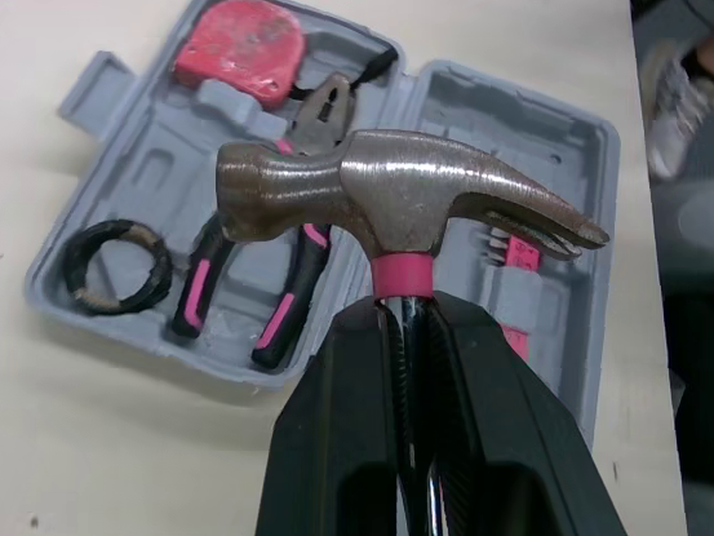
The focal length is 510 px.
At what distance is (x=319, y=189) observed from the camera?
0.095 meters

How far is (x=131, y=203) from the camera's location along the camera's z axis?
234mm

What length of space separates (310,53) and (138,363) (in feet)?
0.612

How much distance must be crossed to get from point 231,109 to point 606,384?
0.231m

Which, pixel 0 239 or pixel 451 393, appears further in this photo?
pixel 0 239

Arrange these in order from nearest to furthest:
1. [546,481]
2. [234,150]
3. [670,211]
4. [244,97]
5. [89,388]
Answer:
[546,481] → [234,150] → [89,388] → [244,97] → [670,211]

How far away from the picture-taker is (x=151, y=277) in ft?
0.711

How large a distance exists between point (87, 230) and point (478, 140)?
199mm

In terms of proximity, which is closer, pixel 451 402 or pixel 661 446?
pixel 451 402

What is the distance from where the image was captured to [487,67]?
313 millimetres

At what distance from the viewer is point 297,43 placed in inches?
10.53

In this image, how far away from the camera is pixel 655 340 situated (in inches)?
10.18

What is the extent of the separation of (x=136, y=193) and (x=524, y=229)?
19.3cm

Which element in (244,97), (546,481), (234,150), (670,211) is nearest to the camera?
(546,481)

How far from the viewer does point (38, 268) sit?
0.208m

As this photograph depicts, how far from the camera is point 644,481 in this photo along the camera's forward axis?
0.234 meters

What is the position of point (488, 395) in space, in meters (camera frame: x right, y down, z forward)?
(0.017, 0.017, 0.066)

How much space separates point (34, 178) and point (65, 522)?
0.159 meters

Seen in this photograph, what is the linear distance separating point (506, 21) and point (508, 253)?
18.1 centimetres

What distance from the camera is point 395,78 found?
276 mm

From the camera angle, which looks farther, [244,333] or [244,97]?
[244,97]

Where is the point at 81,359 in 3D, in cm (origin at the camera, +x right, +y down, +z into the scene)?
(-12.0, 4.0, 22.2)

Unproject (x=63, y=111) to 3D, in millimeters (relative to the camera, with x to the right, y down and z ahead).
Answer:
(-133, -71, 229)
